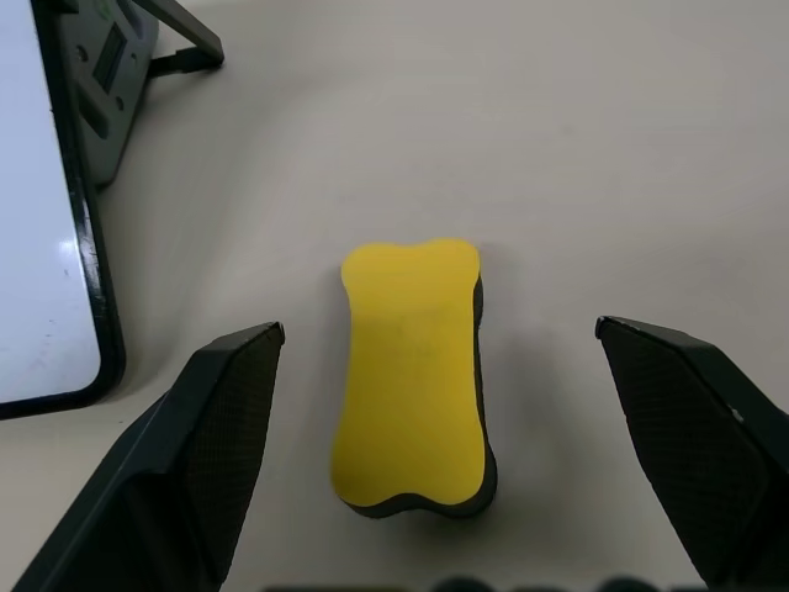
I'm curious how long the eraser is. Tell me briefly.
Looks like 63 millimeters.
Let me know whether the eraser exceeds 17 millimeters in width.
yes
What depth would a depth sensor at the camera report for the eraser? Tell me briefly.
Roughly 107 millimeters from the viewpoint.
